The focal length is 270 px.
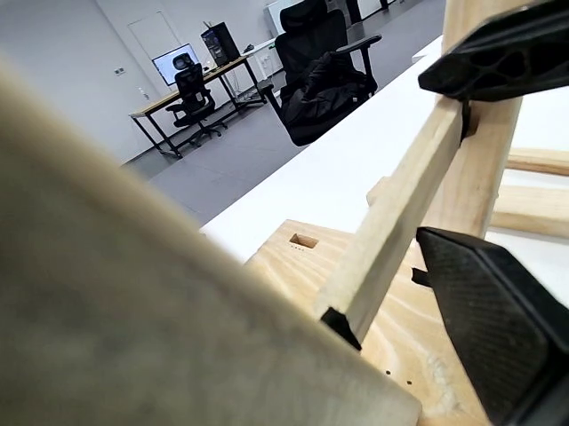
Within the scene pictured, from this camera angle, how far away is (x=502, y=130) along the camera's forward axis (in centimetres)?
10.7

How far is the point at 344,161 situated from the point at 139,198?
453mm

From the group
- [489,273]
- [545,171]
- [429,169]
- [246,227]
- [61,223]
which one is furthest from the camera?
[246,227]

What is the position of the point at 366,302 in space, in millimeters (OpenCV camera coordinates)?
(19, 20, 73)

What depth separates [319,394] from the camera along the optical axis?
2.39 inches

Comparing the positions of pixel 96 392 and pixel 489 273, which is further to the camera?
pixel 489 273

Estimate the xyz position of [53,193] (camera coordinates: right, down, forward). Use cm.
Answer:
(-2.8, -0.4, 3.1)

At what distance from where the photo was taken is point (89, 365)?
34 millimetres

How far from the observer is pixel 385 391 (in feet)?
0.264

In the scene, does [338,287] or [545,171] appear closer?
[338,287]

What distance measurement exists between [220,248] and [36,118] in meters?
0.028

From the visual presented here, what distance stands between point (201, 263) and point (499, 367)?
60 mm

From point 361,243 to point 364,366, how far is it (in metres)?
0.032

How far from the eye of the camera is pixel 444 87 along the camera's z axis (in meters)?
0.110

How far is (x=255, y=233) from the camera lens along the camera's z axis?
404mm

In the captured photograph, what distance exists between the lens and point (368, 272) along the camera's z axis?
0.236ft

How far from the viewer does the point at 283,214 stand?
41.4 cm
